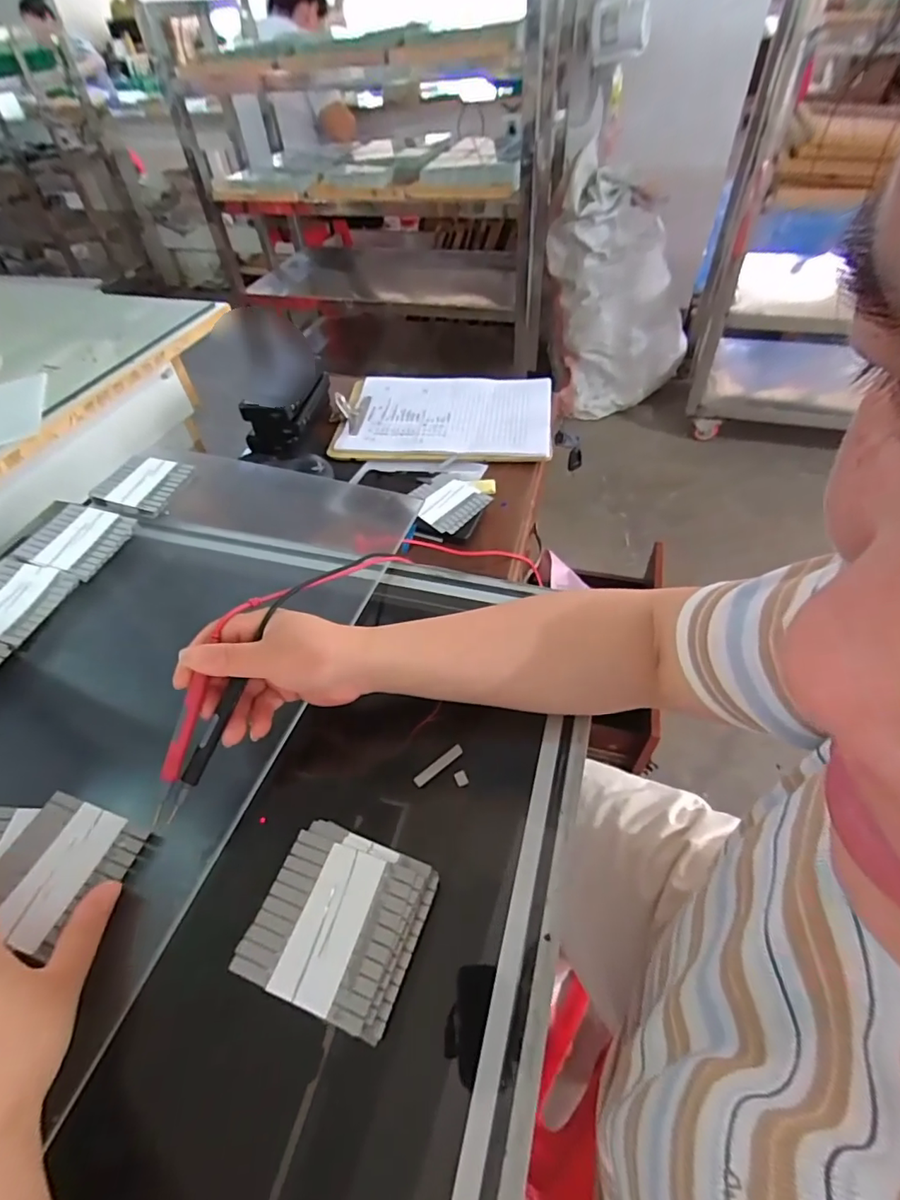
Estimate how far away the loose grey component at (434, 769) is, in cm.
35.5
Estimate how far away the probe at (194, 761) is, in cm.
33.0
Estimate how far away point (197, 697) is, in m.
0.32
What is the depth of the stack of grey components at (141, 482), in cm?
55.5
